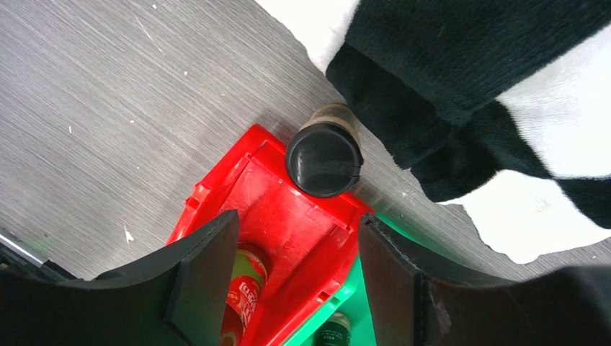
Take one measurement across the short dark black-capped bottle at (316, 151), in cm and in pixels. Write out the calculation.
Actual size ≈ 3.8 cm
Opposite edges: (286, 155), (359, 147)
Apparent size = √((359 - 286)² + (155 - 147)²) = 73 px
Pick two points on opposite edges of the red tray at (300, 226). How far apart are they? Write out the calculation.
Actual size ≈ 12.1 cm
Opposite edges: (194, 193), (332, 296)
Apparent size = √((332 - 194)² + (296 - 193)²) = 172 px
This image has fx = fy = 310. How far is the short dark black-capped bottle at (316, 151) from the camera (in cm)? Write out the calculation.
Distance from the camera = focal length × actual size / apparent size = 310 × 3.8 / 73 = 16.1 cm
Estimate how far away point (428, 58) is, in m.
0.117
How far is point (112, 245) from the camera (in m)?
0.343
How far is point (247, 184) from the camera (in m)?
0.289
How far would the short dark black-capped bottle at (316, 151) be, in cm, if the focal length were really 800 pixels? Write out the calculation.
Distance from the camera = focal length × actual size / apparent size = 800 × 3.8 / 73 = 41.6 cm
